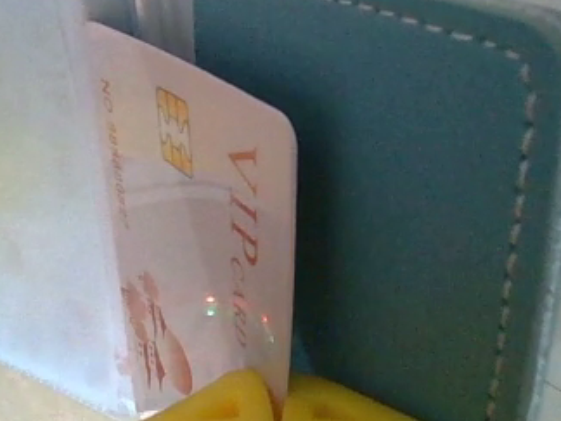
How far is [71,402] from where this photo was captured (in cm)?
18.2

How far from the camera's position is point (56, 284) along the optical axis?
0.14 meters

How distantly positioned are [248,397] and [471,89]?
0.147 ft

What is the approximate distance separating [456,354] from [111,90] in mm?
64

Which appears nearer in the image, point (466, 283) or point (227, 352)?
point (466, 283)

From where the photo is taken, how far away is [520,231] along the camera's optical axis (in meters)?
0.08

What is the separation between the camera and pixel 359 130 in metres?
0.09

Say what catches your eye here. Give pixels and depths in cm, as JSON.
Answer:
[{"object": "whitish-pink credit card", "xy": [215, 241], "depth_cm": 10.0}, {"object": "teal cover", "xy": [414, 189], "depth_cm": 8.4}]

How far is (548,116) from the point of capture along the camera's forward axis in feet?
0.25

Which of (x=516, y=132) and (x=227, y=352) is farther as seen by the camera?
(x=227, y=352)

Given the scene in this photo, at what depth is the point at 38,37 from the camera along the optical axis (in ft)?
0.36

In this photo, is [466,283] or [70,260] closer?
[466,283]

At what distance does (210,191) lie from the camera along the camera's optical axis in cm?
9.7

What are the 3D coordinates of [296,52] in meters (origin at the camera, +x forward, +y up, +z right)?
(0.089, 0.021, 0.002)

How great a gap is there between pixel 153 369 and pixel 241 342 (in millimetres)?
32

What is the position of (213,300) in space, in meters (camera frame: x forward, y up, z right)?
(0.105, -0.014, -0.010)

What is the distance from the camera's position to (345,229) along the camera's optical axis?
93 millimetres

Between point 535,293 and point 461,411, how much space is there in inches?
0.77
